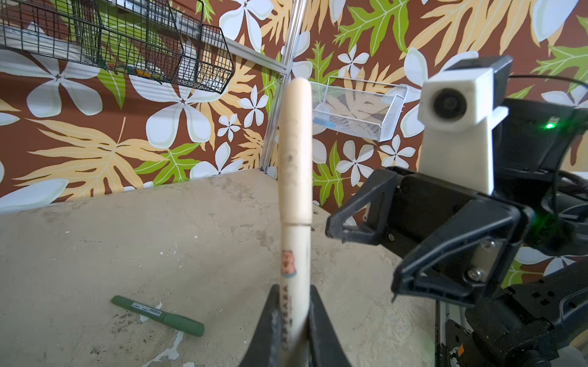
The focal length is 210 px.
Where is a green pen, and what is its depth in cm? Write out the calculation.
Location: (172, 320)
Edges: (111, 299), (203, 330)
Size in the image = √((203 - 111)² + (330 - 299)²) = 97 px
Physical size ≈ 13.9 cm
Depth = focal length × physical size / size in the image = 210 × 13.9 / 97 = 30.1 cm
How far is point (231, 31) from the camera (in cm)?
58.8
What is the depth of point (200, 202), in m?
0.560
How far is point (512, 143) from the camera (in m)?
0.175
